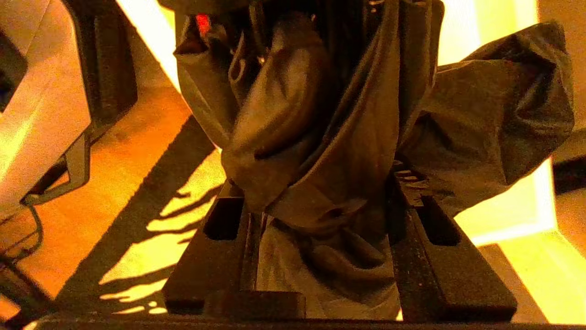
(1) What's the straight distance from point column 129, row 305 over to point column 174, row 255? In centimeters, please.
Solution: Around 27.6 cm.
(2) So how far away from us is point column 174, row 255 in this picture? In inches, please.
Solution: Point column 174, row 255 sits about 32.8 in away.
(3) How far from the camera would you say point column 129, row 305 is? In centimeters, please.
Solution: It's roughly 92.1 cm from the lens.
